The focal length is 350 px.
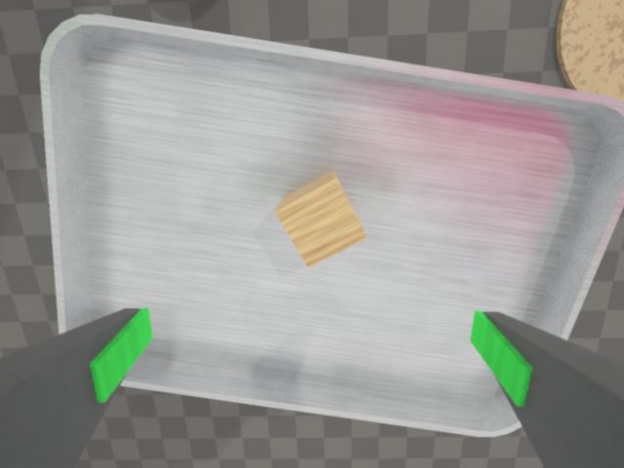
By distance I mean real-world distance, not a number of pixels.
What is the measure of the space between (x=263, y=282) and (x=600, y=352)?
247 millimetres

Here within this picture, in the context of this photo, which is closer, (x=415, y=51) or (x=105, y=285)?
(x=415, y=51)

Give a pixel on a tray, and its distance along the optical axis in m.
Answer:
[264,126], 0.212 m

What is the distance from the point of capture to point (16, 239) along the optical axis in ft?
0.794

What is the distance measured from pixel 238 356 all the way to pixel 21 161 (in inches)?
7.59

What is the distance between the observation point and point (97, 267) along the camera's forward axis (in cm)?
24.3

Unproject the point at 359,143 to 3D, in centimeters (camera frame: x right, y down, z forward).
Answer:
(2.9, -5.5, 21.4)

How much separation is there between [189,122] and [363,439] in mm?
269

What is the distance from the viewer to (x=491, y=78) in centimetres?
17.8

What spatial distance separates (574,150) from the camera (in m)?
0.211

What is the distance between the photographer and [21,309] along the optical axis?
25.8 centimetres

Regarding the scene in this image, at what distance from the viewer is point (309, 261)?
198 millimetres

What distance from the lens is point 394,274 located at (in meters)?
0.238

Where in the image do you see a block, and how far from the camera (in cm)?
[320, 219], 19.0 cm

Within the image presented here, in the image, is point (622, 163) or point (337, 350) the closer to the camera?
point (622, 163)

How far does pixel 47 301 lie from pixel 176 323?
3.76 inches

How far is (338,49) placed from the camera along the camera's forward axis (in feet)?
0.662

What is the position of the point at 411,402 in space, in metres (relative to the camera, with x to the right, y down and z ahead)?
(0.074, 0.124, 0.260)
